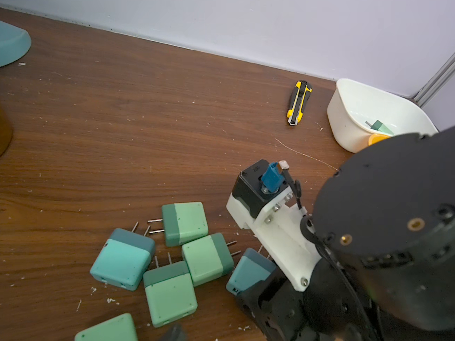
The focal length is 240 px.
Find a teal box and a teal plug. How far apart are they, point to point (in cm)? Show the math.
Teal box: at (255, 268), depth ≈ 25.6 cm
Teal plug: at (185, 221), depth ≈ 26.0 cm
Difference in the image plane ≈ 9.0 cm
Depth difference = 26.0 - 25.6 = 0.4 cm
Total distance = √(difference in the image plane² + depth difference²) = √(9.0² + 0.4²) = 9.0 cm
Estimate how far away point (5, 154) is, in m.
0.263
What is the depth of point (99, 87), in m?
0.359
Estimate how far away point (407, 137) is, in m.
0.096
